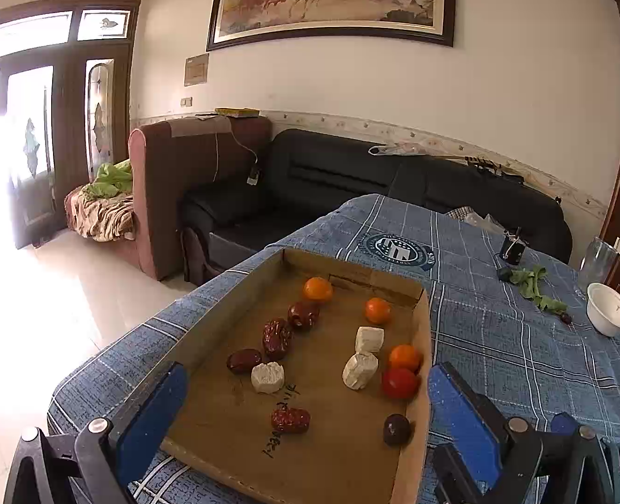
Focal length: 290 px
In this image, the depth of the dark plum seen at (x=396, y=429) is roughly 7 inches.
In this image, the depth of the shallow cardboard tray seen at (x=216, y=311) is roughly 11 inches.
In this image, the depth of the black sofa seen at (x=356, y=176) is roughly 60 inches.
